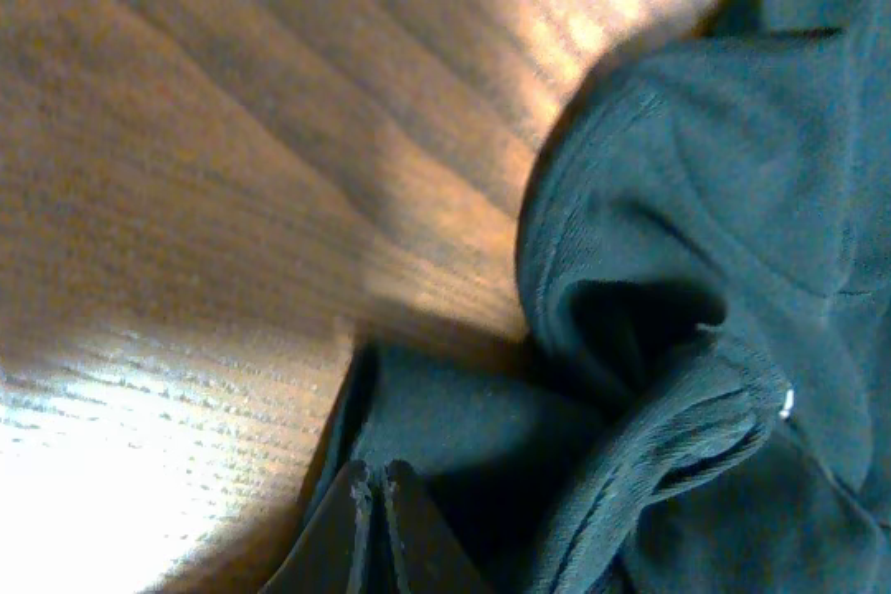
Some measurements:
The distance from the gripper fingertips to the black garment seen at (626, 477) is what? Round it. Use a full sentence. The separation between the fingertips and the black garment measures 0.06 meters.
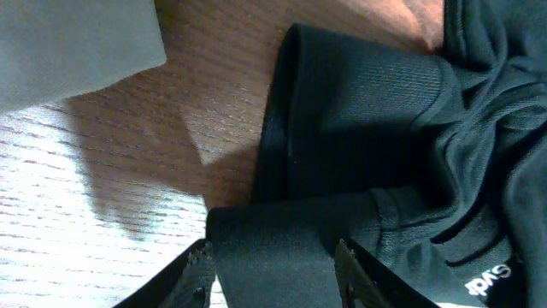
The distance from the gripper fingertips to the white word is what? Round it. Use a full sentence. The separation between the fingertips and the white word measures 0.12 meters.
